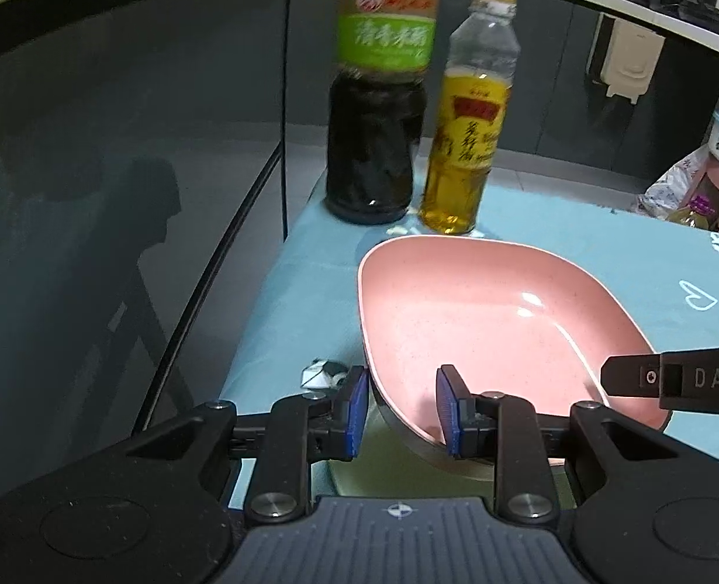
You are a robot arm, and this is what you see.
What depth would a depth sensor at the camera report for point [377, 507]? I'd estimate 0.062 m.
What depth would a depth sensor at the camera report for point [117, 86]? I'd estimate 0.241 m.
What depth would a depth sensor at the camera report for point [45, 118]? I'd estimate 0.180 m.
